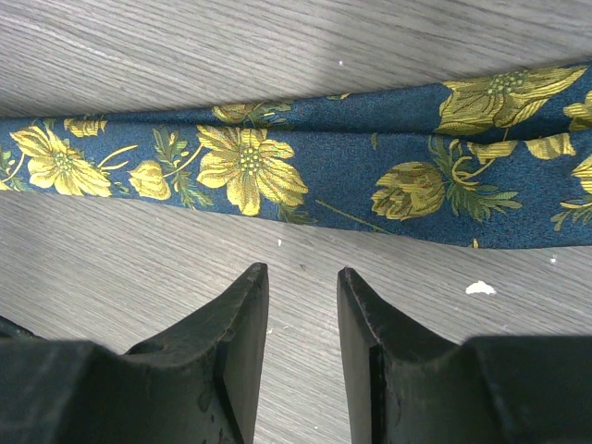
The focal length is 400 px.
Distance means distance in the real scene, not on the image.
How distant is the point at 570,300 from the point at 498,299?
2.4 cm

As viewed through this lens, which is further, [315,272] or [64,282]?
[64,282]

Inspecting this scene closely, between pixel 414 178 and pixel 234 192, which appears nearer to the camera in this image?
pixel 414 178

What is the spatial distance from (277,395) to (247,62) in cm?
17.9

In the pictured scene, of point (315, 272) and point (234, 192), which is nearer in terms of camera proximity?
point (234, 192)

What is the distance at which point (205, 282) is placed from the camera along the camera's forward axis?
0.670 feet

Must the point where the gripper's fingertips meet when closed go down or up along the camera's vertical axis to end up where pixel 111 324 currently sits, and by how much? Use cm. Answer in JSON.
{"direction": "down", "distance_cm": 4.5}

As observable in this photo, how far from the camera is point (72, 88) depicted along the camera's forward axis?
0.575ft

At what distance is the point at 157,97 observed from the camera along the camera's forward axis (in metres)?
0.162

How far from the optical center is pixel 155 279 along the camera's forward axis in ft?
0.713

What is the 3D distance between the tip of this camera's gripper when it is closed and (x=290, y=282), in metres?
0.035

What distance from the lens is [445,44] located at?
0.116 metres

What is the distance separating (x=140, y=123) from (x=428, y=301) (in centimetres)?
13.4

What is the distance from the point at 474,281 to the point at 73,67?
18.4 centimetres

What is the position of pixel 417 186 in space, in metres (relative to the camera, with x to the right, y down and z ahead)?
(0.039, -0.011, 0.127)

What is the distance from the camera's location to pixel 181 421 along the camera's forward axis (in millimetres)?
56

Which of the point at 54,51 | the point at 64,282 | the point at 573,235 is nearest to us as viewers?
the point at 573,235

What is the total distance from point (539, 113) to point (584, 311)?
77mm

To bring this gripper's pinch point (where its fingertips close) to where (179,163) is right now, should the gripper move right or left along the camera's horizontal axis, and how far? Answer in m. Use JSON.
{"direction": "left", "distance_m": 0.046}

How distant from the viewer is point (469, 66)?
0.383 feet

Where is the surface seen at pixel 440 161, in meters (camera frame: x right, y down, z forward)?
(0.044, -0.019, 0.121)

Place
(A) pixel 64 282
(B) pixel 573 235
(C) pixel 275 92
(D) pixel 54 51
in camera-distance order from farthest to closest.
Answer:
(A) pixel 64 282
(D) pixel 54 51
(C) pixel 275 92
(B) pixel 573 235

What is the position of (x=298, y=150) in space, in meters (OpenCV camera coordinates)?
(0.001, -0.024, 0.134)

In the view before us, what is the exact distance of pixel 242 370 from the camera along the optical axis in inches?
3.49

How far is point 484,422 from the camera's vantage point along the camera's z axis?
3.3cm

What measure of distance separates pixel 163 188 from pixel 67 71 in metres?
0.067

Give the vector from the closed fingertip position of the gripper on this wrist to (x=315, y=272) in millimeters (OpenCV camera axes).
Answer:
(7, 2, 26)
